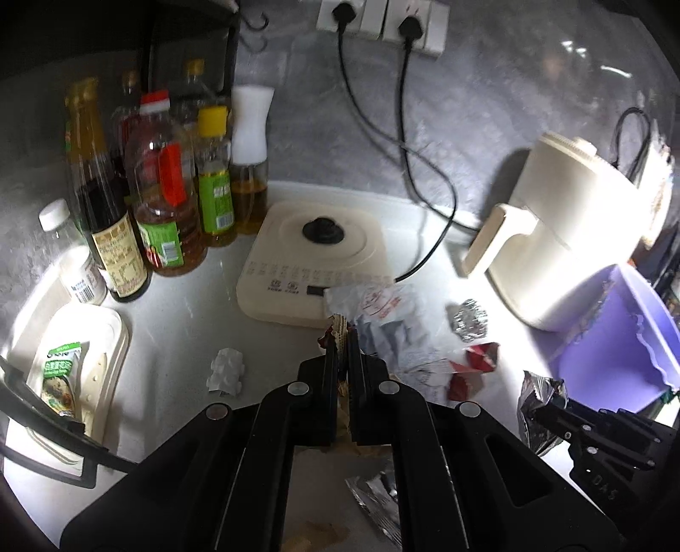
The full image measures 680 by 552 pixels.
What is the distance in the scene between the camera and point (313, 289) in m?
0.27

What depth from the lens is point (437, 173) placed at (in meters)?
0.39

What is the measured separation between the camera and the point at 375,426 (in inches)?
2.51

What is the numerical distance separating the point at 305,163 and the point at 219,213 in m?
0.16

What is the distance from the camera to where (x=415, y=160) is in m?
0.38

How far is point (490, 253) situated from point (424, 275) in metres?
0.10

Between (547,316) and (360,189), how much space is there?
1.154 ft

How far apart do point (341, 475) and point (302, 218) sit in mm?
321

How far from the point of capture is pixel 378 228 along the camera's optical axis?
383mm

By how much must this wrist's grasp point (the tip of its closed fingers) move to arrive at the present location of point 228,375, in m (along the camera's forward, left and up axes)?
(0.061, 0.092, -0.050)

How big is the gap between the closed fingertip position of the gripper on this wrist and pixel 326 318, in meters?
0.12

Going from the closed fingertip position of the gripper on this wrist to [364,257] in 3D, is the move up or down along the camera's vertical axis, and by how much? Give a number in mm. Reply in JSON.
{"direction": "up", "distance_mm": 54}

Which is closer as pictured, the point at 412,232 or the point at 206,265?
the point at 206,265

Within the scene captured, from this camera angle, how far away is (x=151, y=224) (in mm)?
229

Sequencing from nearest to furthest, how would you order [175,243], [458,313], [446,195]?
[175,243] → [458,313] → [446,195]

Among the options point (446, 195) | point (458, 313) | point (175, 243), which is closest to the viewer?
point (175, 243)

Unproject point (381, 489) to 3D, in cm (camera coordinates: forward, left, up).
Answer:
(12.3, -2.7, -13.8)

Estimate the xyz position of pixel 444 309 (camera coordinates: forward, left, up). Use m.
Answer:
(0.317, -0.136, -0.047)

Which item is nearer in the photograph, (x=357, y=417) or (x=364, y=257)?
(x=357, y=417)

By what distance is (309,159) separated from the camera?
377 mm

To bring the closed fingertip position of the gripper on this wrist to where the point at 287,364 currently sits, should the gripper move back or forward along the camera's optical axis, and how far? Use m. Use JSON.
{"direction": "forward", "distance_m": 0.099}

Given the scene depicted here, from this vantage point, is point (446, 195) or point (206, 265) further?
point (446, 195)

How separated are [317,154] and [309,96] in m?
0.09

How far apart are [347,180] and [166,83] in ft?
1.15

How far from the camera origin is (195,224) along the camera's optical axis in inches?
10.98

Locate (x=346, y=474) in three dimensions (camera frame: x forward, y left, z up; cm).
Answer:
(16.1, -0.6, -15.8)

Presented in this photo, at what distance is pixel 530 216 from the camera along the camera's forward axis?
27.8cm
